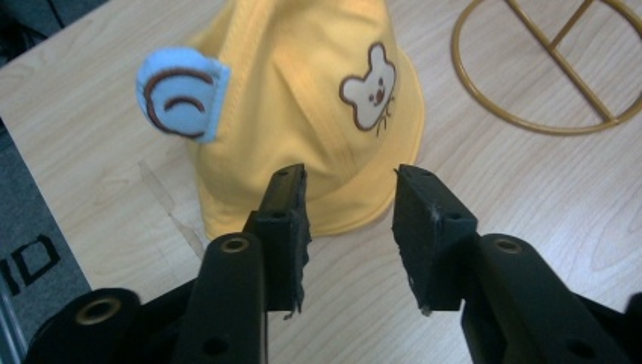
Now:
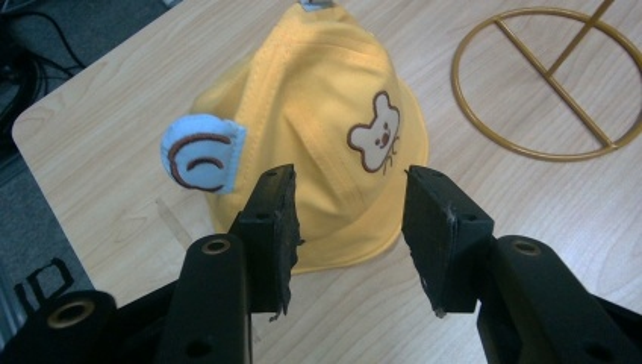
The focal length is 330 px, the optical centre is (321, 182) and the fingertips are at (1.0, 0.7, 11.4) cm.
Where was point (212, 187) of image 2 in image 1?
[193, 133]
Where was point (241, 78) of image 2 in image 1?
[226, 13]
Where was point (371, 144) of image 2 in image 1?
[365, 100]
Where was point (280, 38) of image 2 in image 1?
out of view
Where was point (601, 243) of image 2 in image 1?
[598, 218]
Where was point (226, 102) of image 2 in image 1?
[210, 41]
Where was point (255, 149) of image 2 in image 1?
[239, 93]
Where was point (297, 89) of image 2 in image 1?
[287, 34]
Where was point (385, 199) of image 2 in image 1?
[377, 165]
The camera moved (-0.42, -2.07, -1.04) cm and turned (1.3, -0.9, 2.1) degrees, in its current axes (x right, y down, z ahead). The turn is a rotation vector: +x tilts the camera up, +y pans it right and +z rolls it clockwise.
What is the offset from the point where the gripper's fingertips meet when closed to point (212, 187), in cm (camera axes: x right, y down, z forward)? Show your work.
Match in image 1: (193, 133)
Lens distortion: small
Without the rotation = (193, 133) rotated by (-1.3, 0.9, -2.1) degrees = (198, 145)
Shift in y = 145 - 187 = -42 px
Pixels from centre = 145 - 182 = -37 px
Depth = (focal length × move down - pixels from centre × move ahead) / shift = (330 × (-2.07) - (-37) × (-1.04)) / (-42) = (-683.1 - 38.48) / (-42) = -721.58 / (-42) = 17.2 cm
Right of the camera = (x - centre x) × depth / focal length = (212 - 321) × 17.2 / 330 = -5.7 cm
Down from the camera = (y - centre y) × depth / focal length = (187 - 182) × 17.2 / 330 = 0.3 cm
Offset = (right, down, depth) - fingertips = (-5.7, 0.3, 17.2) - (1.0, 0.7, 11.4) = (-6.7, -0.4, 5.8) cm
If I closed now, would that point be between the fingertips? no
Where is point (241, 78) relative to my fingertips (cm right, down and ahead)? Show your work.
Match in image 1: (226, 13)
Lens distortion: small
Without the rotation = (226, 13) rotated by (-1.3, 0.9, -2.1) degrees = (227, 26)
Shift in y = 26 - 78 = -52 px
Pixels from centre = 26 - 182 = -156 px
Depth = (focal length × move down - pixels from centre × move ahead) / shift = (330 × (-2.07) - (-156) × (-1.04)) / (-52) = (-683.1 - 162.24) / (-52) = -845.34 / (-52) = 16.3 cm
Right of the camera = (x - centre x) × depth / focal length = (241 - 321) × 16.3 / 330 = -4.0 cm
Down from the camera = (y - centre y) × depth / focal length = (78 - 182) × 16.3 / 330 = -5.1 cm
Offset = (right, down, depth) - fingertips = (-4.0, -5.1, 16.3) - (1.0, 0.7, 11.4) = (-5.0, -5.8, 4.9) cm
If I closed now, would that point be between the fingertips? no
